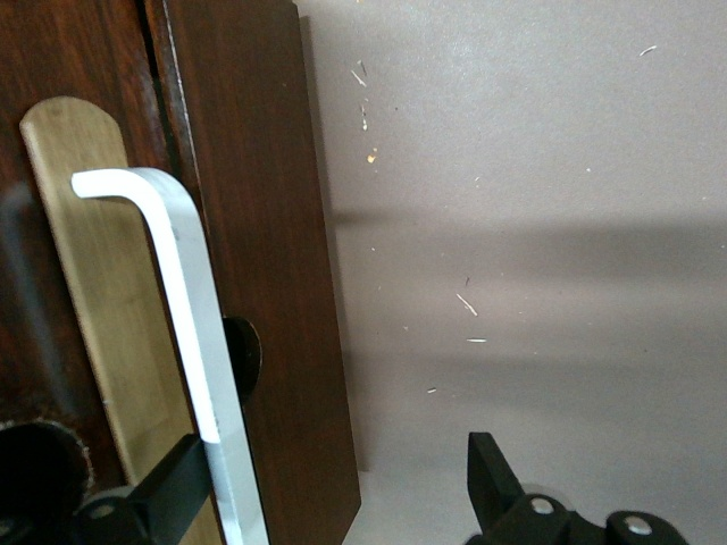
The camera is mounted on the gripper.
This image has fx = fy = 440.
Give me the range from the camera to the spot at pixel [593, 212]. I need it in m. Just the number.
0.223
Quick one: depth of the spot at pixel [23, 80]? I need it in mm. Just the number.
114
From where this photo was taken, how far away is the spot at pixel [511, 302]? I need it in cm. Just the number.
25.1
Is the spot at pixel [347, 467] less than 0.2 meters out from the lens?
No.
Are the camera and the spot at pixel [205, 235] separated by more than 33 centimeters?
No.
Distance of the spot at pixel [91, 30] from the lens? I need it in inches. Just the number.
5.2
